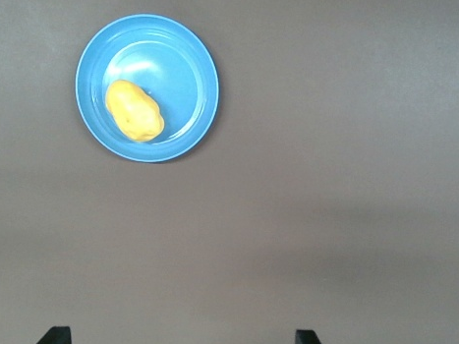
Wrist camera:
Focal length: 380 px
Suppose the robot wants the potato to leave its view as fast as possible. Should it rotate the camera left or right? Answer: Right
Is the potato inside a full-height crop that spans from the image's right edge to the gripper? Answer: No
